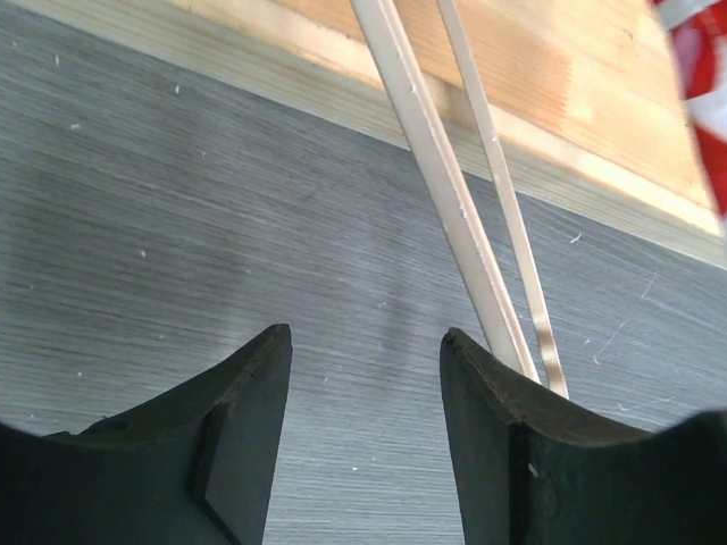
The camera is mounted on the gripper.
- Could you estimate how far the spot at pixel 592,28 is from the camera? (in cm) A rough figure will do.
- 33 cm
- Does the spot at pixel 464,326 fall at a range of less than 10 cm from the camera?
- nope
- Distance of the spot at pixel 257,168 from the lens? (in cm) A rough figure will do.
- 23 cm
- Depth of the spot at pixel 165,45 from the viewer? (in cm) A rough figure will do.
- 20 cm
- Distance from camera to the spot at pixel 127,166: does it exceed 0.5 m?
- nope
